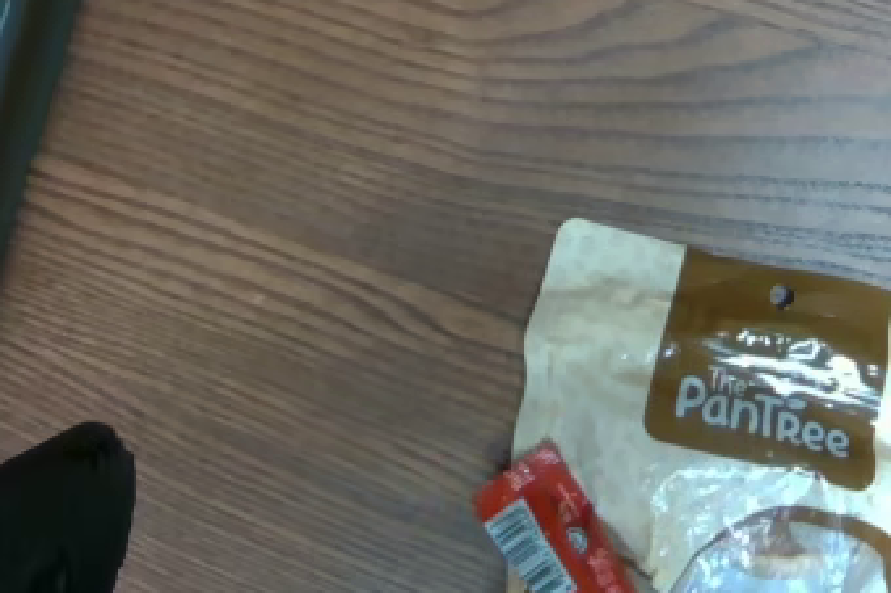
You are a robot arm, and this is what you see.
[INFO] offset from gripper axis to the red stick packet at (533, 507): left: 0 inches / down: 6 inches
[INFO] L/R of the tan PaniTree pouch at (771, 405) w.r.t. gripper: right
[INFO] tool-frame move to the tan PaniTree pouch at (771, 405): right: 3 inches / down: 4 inches / forward: 5 inches
